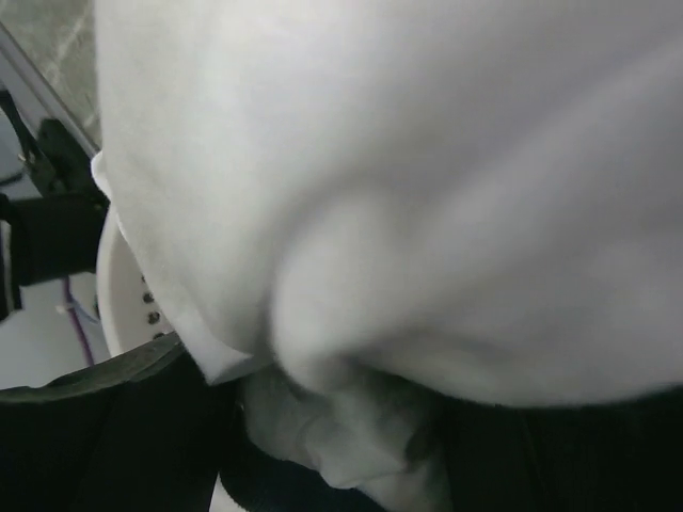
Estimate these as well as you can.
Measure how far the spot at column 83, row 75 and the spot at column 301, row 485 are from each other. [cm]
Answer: 35.5 cm
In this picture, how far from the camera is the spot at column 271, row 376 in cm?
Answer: 7.8 cm
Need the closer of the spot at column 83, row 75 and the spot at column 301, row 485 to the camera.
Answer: the spot at column 301, row 485
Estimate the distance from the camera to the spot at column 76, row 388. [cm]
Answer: 6.6 cm
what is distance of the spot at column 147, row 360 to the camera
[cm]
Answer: 8.5 cm
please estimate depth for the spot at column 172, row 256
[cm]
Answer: 6.4 cm
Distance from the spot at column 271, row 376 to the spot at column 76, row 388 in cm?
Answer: 3.1 cm
